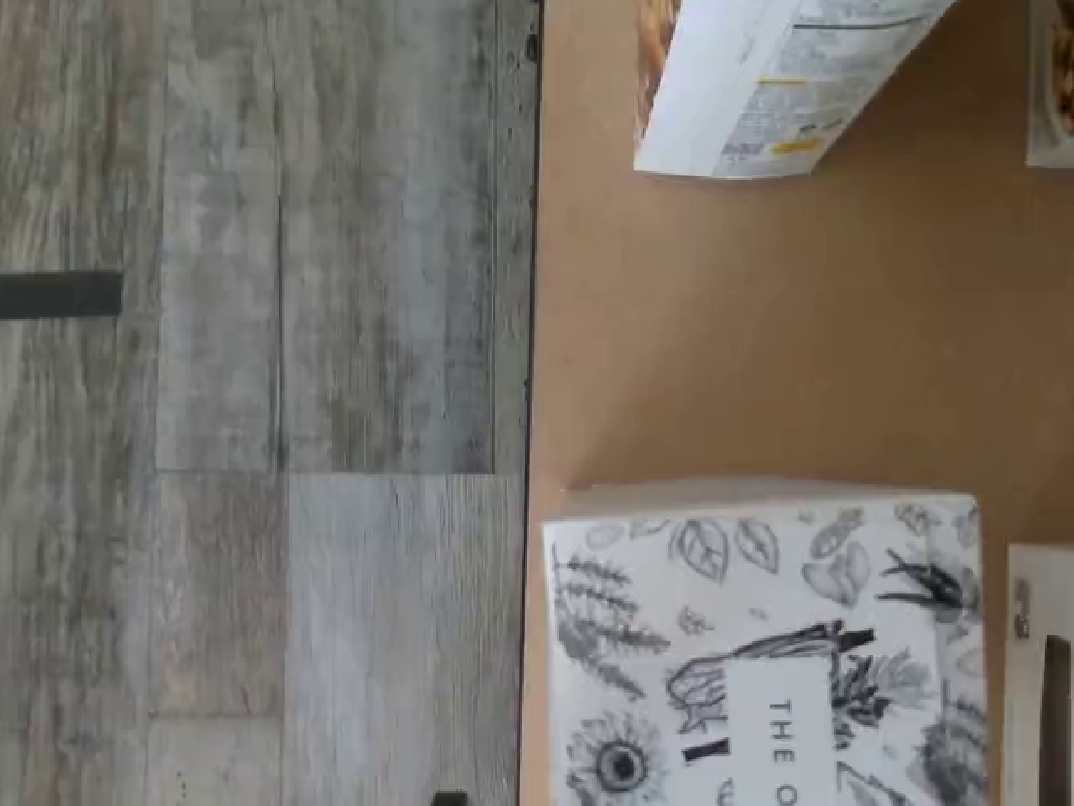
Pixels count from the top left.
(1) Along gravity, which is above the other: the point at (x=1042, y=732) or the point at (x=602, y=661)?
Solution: point at (x=602, y=661)
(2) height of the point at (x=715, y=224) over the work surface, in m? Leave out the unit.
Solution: 0.000
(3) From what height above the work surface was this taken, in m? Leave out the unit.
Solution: 0.330
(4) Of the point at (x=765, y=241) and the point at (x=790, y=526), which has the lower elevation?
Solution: point at (x=765, y=241)
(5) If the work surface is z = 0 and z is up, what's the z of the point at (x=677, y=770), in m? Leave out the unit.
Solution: 0.183
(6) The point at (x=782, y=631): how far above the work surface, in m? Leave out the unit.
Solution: 0.183
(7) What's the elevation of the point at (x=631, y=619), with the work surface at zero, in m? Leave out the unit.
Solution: 0.181
